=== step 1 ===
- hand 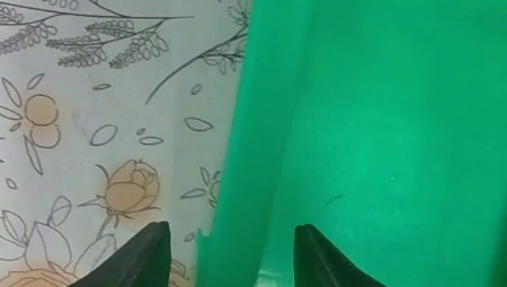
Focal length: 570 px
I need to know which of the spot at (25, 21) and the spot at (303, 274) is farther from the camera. The spot at (25, 21).
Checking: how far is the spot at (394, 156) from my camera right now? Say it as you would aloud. Nineteen centimetres.
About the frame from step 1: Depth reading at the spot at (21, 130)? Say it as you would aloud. Eighteen centimetres.
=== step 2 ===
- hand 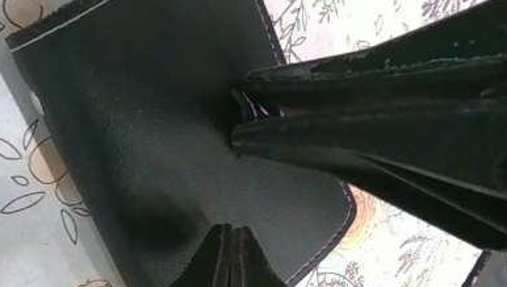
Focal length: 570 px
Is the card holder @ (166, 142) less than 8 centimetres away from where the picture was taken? No.
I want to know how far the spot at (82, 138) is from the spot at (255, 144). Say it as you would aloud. Four centimetres.
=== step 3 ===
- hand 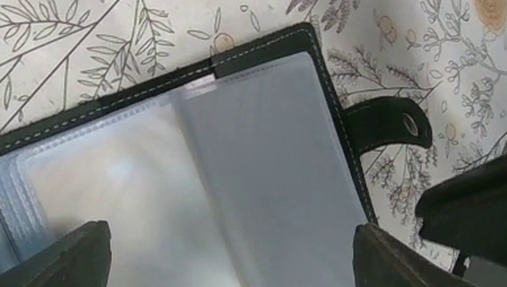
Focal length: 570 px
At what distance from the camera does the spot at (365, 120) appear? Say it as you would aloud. Twenty-four centimetres.
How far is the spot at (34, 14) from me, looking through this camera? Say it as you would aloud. Seventeen centimetres.
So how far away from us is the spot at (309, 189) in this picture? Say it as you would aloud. Seventeen centimetres.
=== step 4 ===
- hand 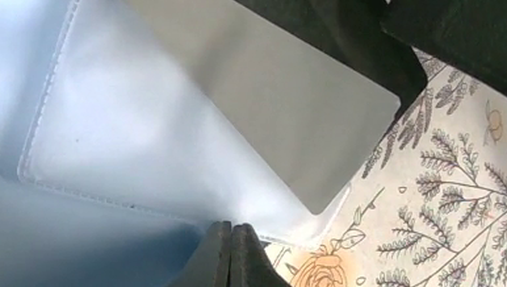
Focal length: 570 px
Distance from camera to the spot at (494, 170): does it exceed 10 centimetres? Yes.
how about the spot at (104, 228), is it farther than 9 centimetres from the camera Yes.
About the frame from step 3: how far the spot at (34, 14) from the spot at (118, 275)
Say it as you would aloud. Eight centimetres.
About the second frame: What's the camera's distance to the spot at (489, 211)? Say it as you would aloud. Thirteen centimetres.
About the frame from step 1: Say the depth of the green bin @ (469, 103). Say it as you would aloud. Nineteen centimetres.
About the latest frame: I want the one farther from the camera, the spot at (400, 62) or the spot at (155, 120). The spot at (400, 62).
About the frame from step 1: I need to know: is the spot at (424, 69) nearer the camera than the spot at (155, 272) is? No.
